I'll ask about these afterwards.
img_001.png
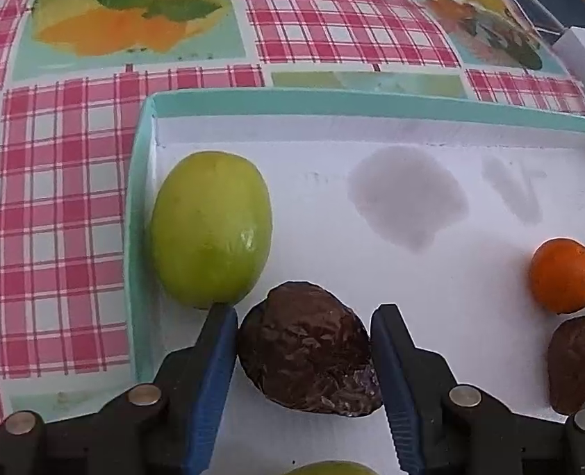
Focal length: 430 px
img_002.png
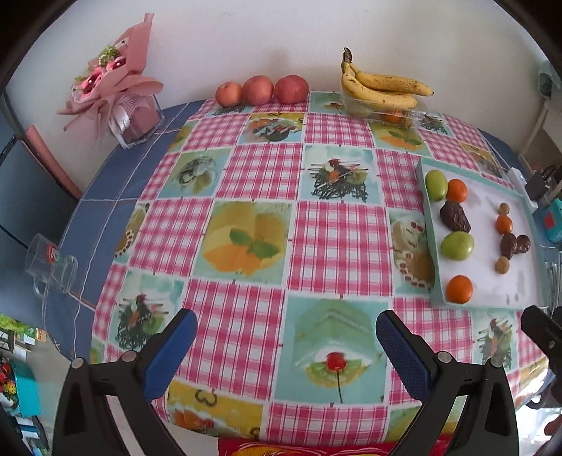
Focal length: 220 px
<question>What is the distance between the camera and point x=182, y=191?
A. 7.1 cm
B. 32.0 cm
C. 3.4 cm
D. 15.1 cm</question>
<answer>B</answer>
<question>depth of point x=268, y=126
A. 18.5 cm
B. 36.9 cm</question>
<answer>B</answer>
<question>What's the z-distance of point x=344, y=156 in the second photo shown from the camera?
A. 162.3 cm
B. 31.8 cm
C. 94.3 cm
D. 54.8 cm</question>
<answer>B</answer>
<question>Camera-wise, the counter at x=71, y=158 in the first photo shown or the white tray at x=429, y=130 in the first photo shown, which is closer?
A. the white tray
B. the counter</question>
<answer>B</answer>
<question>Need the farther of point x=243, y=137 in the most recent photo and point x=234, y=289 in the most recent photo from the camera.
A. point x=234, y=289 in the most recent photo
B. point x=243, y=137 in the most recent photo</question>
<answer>B</answer>
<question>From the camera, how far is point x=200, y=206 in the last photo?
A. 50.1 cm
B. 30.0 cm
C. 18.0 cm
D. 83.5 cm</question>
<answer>B</answer>
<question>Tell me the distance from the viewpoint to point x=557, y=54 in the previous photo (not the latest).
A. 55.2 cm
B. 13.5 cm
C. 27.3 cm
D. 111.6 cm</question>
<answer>C</answer>
